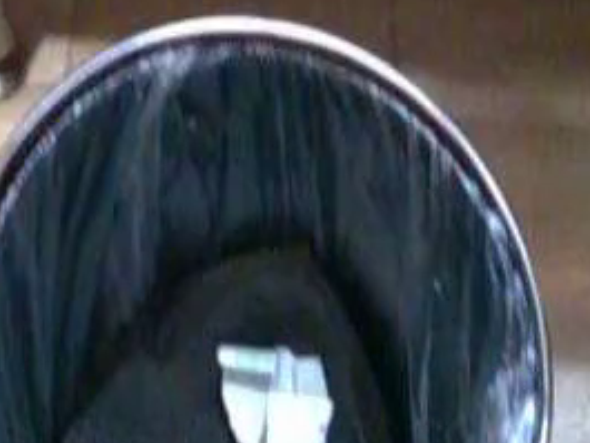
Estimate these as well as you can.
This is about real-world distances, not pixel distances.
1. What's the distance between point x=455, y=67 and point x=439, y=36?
30 millimetres
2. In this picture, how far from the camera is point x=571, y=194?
672 millimetres
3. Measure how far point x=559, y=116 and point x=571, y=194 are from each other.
65 millimetres
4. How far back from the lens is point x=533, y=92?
715 millimetres
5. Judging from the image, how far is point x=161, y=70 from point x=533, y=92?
479 millimetres
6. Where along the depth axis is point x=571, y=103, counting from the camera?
716 millimetres
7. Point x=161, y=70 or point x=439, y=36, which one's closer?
point x=161, y=70
